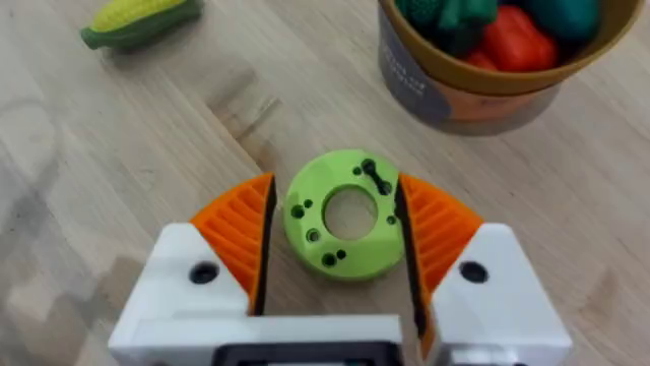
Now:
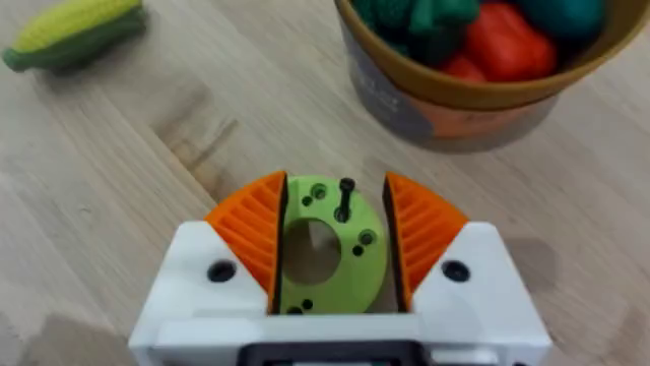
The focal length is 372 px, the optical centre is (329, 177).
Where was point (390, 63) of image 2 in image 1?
[424, 54]
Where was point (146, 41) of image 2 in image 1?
[201, 26]
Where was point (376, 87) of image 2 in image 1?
[406, 75]
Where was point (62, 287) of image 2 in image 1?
[128, 234]
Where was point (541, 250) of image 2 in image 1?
[536, 220]
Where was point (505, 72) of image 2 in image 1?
[515, 65]
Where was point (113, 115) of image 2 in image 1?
[171, 90]
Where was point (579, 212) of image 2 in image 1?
[570, 190]
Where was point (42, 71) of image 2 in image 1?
[109, 50]
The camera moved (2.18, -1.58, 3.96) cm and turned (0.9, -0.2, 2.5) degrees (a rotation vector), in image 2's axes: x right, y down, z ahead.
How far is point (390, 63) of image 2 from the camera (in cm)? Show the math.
Match in image 1: (424, 54)
Lens distortion: small
With the camera's turn undone = (424, 54) rotated by (-0.9, 0.2, -2.5) degrees = (420, 56)
Parallax in x = 420 - 390 = 30 px
Pixels from centre = 420 - 329 = 91 px
Depth = (focal length * move right - pixels from centre * move ahead) / parallax = (372 * 2.18 - 91 * 3.96) / 30 = (810.96 - 360.36) / 30 = 450.6 / 30 = 15.0 cm
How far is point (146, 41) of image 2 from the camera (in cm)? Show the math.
Match in image 1: (201, 26)
Lens distortion: small
With the camera's turn undone = (201, 26) rotated by (-0.9, 0.2, -2.5) degrees = (197, 39)
Parallax in x = 197 - 146 = 51 px
Pixels from centre = 197 - 329 = -132 px
Depth = (focal length * move right - pixels from centre * move ahead) / parallax = (372 * 2.18 - (-132) * 3.96) / 51 = (810.96 - (-522.72)) / 51 = 1333.68 / 51 = 26.2 cm
